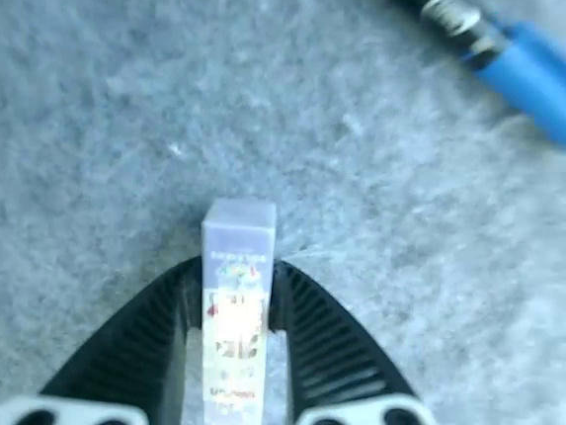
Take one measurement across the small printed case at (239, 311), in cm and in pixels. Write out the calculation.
Actual size ≈ 1.6 cm
Opposite edges: (202, 311), (268, 311)
Size in the image = 268 − 202 = 66 px
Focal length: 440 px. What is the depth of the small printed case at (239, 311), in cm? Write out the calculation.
Depth = focal length × actual size ÷ size in the image = 440 × 1.6 ÷ 66 = 10.7 cm
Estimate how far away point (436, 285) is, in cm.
13.9
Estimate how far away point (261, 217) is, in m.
0.108
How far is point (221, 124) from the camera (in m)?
0.119
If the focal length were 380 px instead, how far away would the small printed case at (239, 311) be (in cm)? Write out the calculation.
Depth = focal length × actual size ÷ size in the image = 380 × 1.6 ÷ 66 = 9.2 cm
